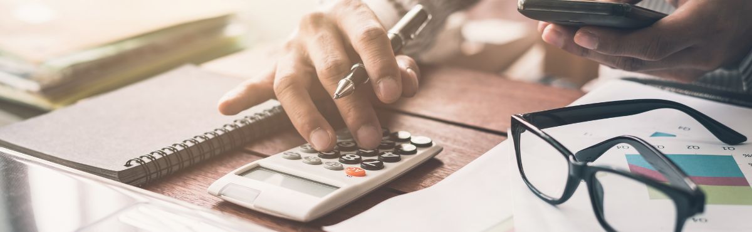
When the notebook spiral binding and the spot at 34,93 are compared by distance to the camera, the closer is the notebook spiral binding.
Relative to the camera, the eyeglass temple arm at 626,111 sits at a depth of forty-nine centimetres.
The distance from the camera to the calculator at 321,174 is forty-four centimetres.
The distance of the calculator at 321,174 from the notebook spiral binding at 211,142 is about eight centimetres.
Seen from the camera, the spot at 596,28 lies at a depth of fifty-one centimetres.
